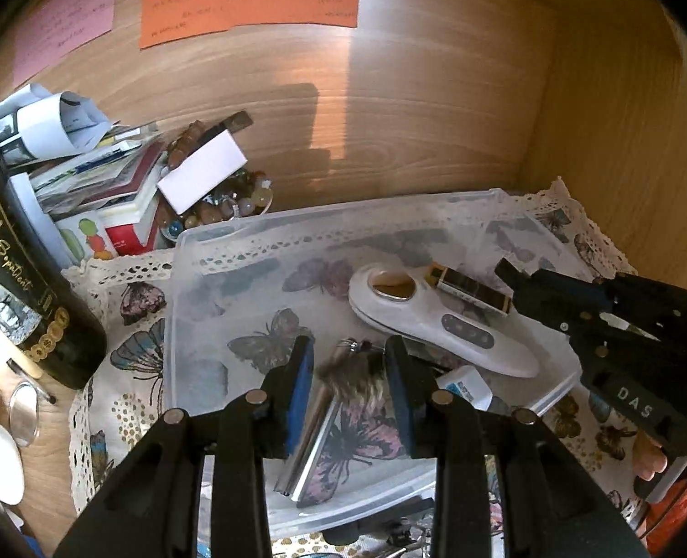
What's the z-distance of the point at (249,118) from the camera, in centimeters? 21.2 centimeters
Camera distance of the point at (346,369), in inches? 6.5 inches
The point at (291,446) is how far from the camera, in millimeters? 73 millimeters
